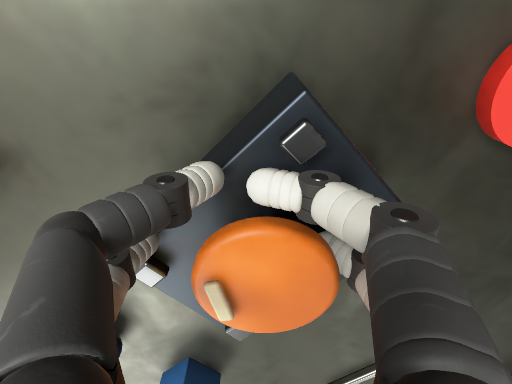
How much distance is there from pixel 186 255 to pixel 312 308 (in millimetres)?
73

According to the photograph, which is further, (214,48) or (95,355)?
(214,48)

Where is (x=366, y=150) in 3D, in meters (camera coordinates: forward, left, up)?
(0.186, -0.074, 0.028)

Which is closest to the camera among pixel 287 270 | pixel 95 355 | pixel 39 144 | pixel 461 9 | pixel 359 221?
pixel 95 355

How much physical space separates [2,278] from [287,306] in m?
0.274

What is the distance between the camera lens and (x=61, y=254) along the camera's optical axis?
6.2 centimetres

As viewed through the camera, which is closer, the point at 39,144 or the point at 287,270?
the point at 287,270

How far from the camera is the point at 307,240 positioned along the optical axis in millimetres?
114

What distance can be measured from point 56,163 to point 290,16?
0.592 ft

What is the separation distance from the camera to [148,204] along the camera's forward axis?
0.090 meters

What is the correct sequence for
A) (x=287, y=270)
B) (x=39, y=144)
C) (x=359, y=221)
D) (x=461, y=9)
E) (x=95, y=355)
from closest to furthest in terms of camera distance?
(x=95, y=355) < (x=359, y=221) < (x=287, y=270) < (x=461, y=9) < (x=39, y=144)

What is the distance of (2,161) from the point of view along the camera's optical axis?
0.634 ft

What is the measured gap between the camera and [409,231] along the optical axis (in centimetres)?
7.1

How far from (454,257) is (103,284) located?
0.876 ft

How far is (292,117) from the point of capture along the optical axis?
0.116m

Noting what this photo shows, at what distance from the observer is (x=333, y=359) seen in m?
0.311

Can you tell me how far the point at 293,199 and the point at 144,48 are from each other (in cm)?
12.6

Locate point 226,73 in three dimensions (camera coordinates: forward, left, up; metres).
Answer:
(0.163, 0.017, 0.070)

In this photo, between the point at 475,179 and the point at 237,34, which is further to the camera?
the point at 475,179

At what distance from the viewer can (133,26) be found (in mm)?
152

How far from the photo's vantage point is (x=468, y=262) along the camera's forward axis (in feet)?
0.775

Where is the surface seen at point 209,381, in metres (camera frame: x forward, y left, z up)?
(0.310, 0.052, -0.212)
